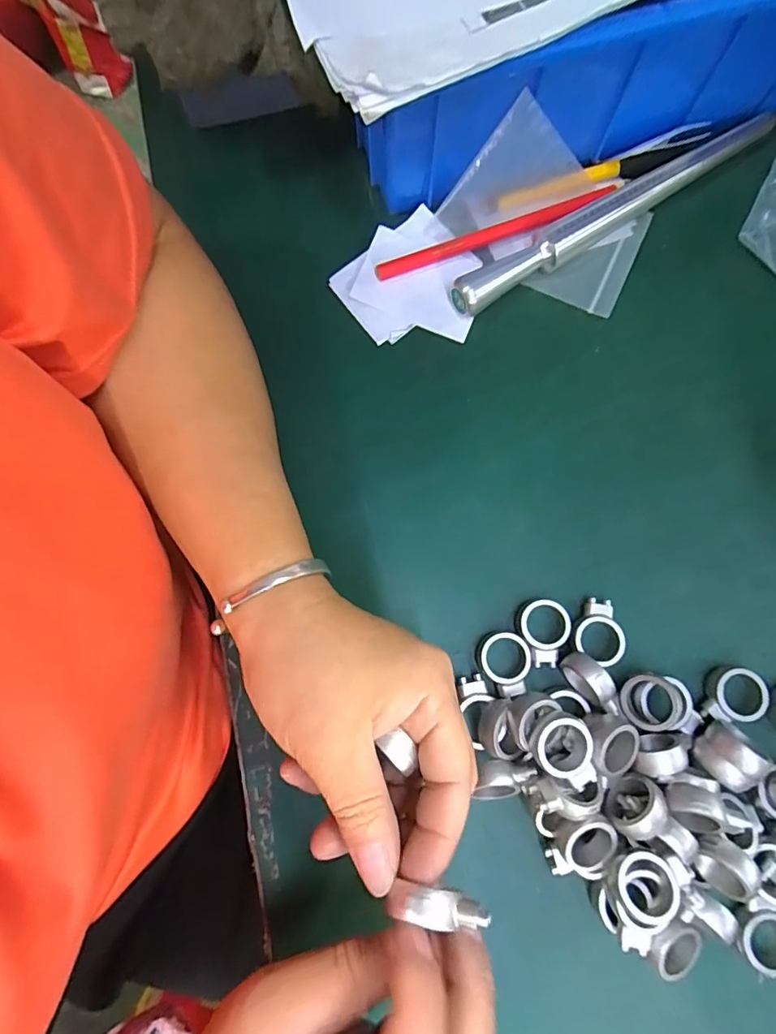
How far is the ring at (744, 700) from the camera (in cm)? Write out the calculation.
Edges: (704, 692), (770, 692)
Physical size ≈ 3.3 cm
Size in the image = 770 - 704 = 66 px
Focal length ≈ 480 px
Depth = focal length · physical size / size in the image = 480 · 3.3 / 66 = 24.0 cm
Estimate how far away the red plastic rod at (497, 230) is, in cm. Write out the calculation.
Edges: (375, 274), (616, 189)
Physical size ≈ 15.3 cm
Size in the image = √((616 - 375)² + (274 - 189)²) = 256 px
Depth = focal length · physical size / size in the image = 480 · 15.3 / 256 = 28.7 cm
